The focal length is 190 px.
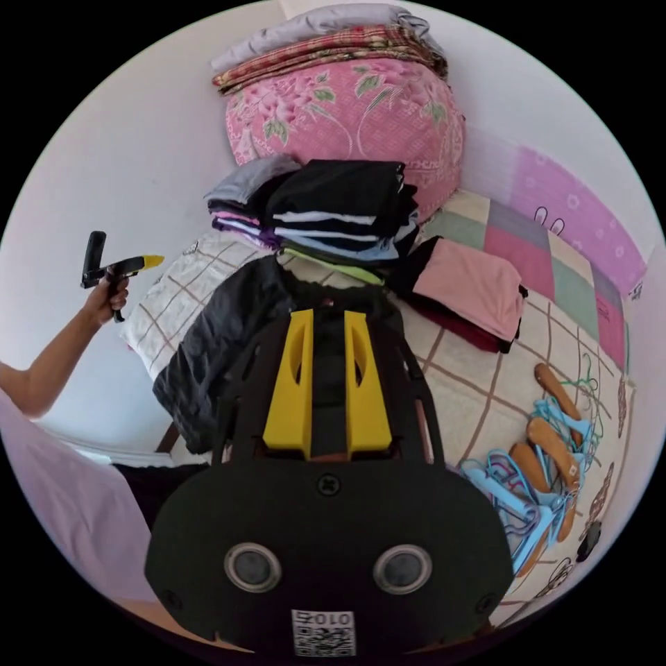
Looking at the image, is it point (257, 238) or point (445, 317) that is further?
point (257, 238)

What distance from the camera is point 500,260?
46.4 centimetres

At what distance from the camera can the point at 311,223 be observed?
1.505ft

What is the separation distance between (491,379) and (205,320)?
899 millimetres

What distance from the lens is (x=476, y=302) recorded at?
0.42 metres

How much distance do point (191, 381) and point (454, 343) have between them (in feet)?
2.65

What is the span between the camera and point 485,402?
402mm

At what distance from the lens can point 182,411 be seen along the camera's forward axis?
0.46 m

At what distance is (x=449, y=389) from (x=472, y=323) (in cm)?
18.3

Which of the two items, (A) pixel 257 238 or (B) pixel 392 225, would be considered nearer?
(B) pixel 392 225

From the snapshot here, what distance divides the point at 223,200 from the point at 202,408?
2.448ft

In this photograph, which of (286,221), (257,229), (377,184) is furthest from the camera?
(257,229)

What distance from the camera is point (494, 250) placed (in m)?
0.64

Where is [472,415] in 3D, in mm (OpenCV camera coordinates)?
(354, 190, 396)

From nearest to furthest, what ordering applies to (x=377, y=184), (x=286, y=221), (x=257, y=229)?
1. (x=377, y=184)
2. (x=286, y=221)
3. (x=257, y=229)

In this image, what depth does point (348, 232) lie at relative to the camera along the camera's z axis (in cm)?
43.1

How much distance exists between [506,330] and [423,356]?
0.771 ft

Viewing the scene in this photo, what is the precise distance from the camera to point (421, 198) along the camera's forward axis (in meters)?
0.62

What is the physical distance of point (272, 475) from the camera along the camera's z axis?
0.151 feet

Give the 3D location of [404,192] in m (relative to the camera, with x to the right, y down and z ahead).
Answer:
(0.205, -0.424, 0.440)

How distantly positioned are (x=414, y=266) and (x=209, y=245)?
3.379 feet

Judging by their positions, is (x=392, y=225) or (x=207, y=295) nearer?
(x=392, y=225)

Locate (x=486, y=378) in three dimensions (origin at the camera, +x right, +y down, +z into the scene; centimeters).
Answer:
(42.5, 10.6, 43.3)
